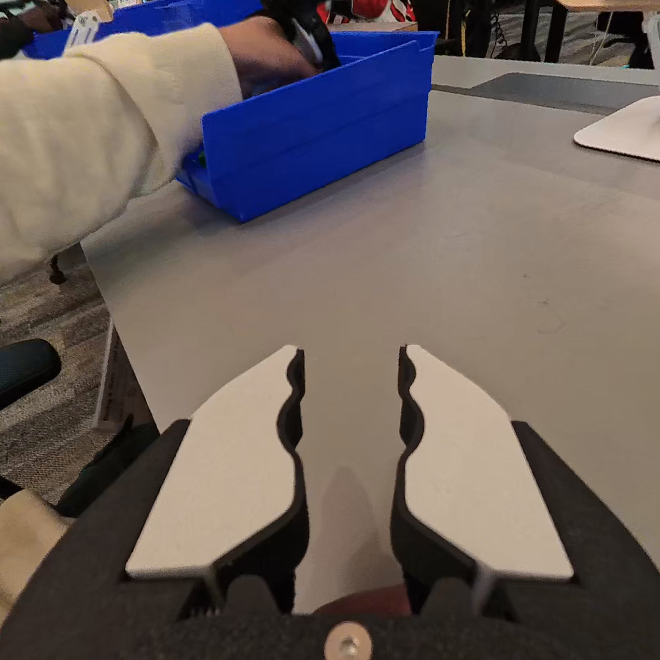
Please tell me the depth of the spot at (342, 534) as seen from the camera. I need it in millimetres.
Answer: 168 mm
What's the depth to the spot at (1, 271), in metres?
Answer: 0.353 m
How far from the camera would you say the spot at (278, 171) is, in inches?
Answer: 16.7 in
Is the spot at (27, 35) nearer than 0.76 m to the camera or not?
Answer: No
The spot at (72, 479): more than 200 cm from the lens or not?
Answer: No
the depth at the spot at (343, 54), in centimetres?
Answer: 59.0 cm
